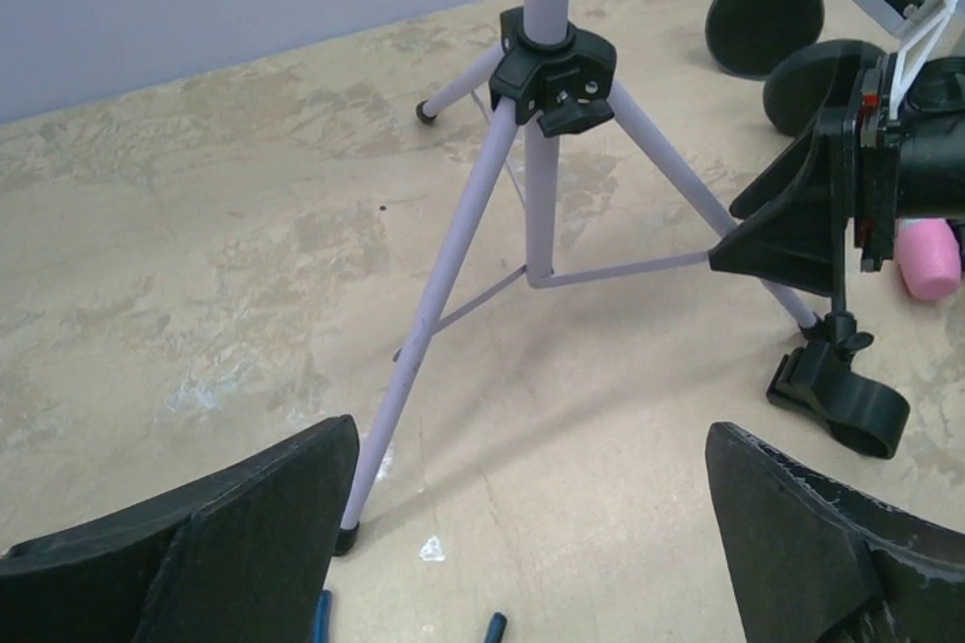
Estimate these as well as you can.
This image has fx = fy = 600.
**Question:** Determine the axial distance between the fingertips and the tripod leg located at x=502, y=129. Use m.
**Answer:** 0.176

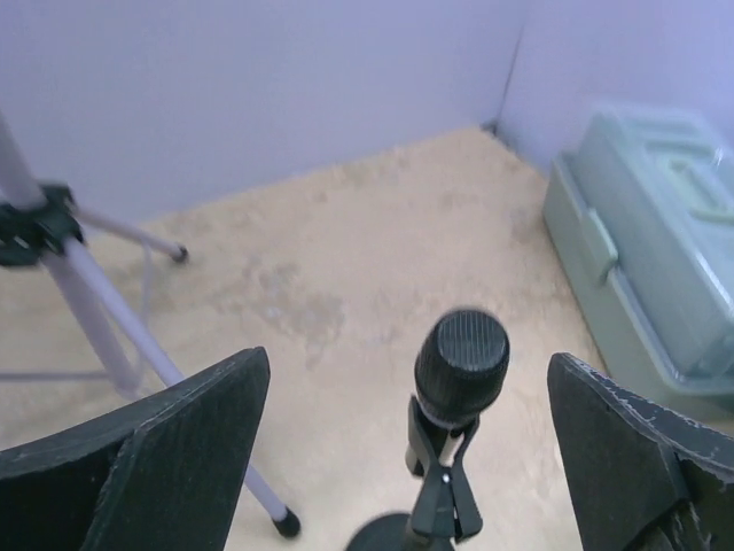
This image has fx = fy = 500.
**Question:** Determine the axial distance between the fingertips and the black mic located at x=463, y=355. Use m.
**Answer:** 0.041

